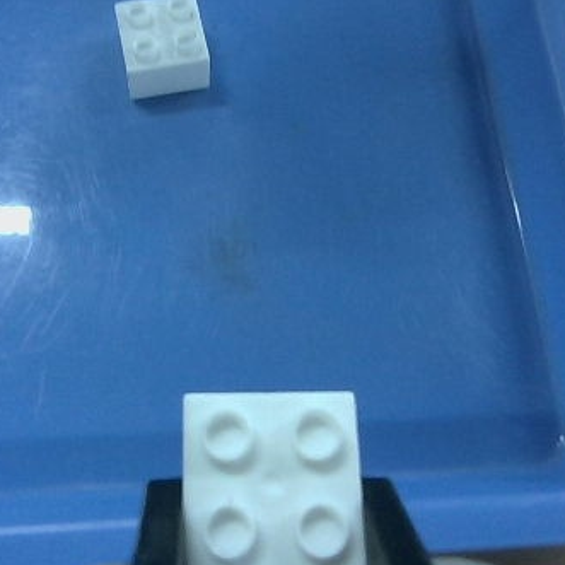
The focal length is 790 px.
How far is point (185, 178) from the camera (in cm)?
30.4
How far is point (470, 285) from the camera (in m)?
0.289
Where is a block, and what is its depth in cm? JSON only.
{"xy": [272, 471], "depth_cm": 14.5}
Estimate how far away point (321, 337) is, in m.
0.281
